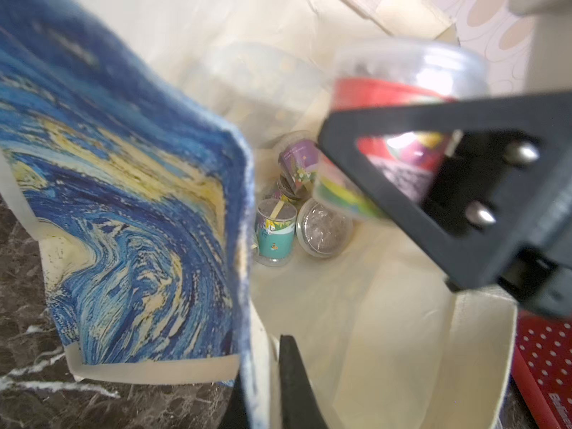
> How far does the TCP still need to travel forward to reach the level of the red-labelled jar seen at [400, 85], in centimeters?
About 3.8 centimeters.
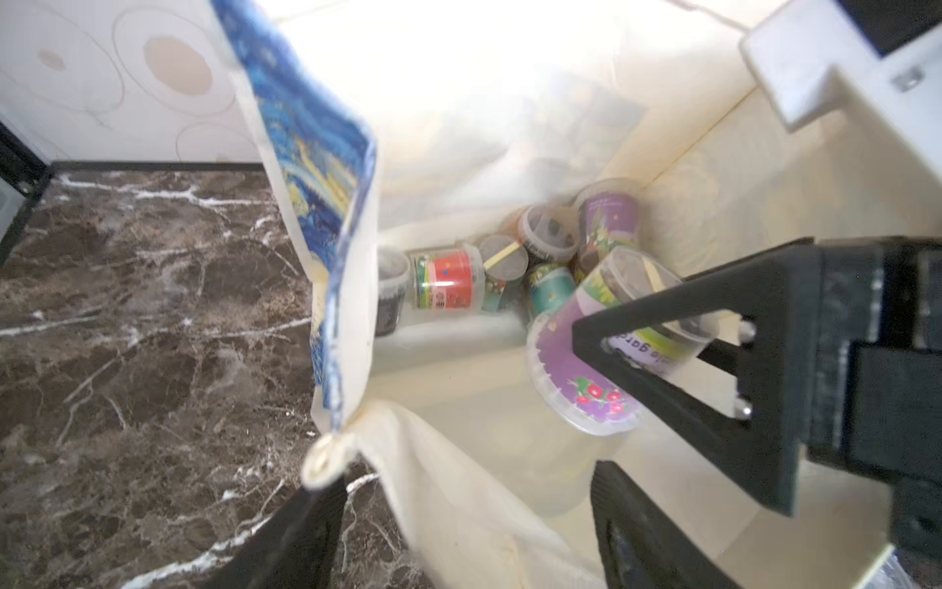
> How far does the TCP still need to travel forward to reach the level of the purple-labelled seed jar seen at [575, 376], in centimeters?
About 5.7 centimeters.
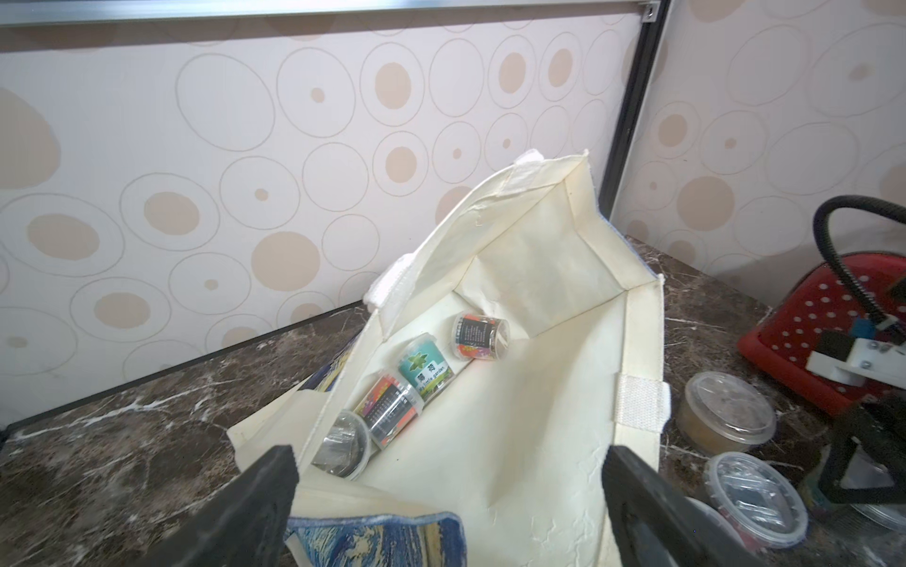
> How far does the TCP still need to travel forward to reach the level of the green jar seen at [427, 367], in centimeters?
About 25.4 centimeters.
